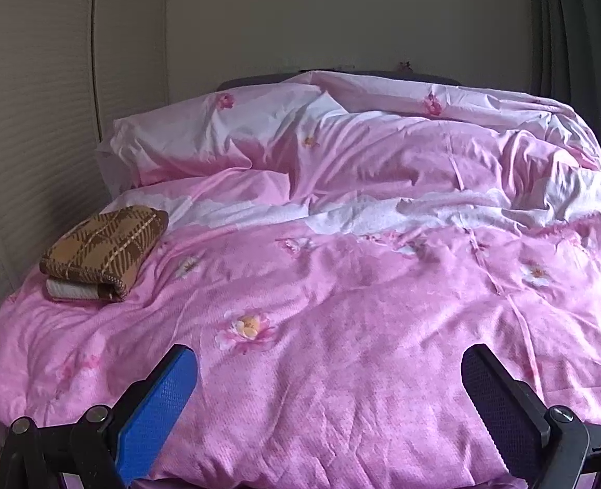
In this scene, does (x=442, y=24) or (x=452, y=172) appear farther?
(x=442, y=24)

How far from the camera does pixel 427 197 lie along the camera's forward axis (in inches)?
24.63

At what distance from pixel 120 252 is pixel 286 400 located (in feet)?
1.200

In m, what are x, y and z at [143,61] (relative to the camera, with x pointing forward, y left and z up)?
(1.783, 1.125, 1.280)

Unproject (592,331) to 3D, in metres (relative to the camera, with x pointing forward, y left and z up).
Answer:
(0.296, -0.408, -0.120)

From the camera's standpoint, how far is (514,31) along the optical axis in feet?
5.711

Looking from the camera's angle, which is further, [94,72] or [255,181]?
[94,72]

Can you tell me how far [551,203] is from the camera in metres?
0.533

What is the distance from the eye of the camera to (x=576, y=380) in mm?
253

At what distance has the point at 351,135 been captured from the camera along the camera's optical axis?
2.454ft

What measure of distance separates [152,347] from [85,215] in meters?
1.461

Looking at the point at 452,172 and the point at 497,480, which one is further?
the point at 452,172

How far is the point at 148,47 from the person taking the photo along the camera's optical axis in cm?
179.7

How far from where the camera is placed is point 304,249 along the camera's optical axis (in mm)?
533

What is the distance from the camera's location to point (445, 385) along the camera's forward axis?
29.3 centimetres

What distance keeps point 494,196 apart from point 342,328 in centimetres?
48.5

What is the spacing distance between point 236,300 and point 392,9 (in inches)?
97.02

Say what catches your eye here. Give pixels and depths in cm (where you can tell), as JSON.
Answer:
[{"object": "rumpled pink floral duvet", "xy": [359, 319], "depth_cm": 37.2}, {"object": "white louvred wardrobe", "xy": [21, 137]}, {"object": "folded brown plaid garment", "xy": [99, 251], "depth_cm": 46.8}]
